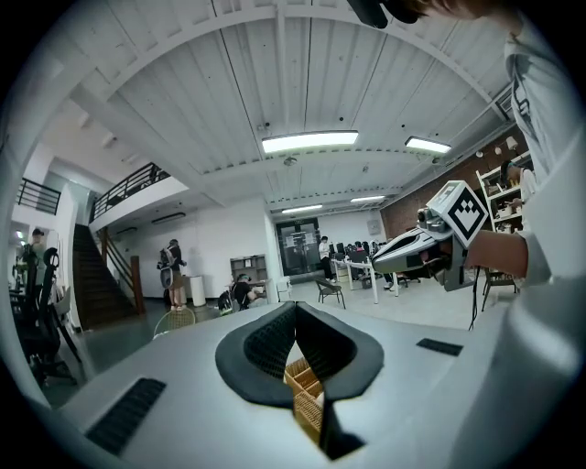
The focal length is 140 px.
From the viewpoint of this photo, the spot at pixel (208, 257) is 3215 millimeters away.
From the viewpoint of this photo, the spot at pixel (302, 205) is 3967 millimeters away.
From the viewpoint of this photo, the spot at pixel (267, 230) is 3561 millimeters away.
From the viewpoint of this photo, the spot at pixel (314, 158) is 2300 millimeters away.
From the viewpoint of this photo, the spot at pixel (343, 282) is 4157 millimeters away.
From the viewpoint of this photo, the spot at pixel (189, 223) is 3332 millimeters away.
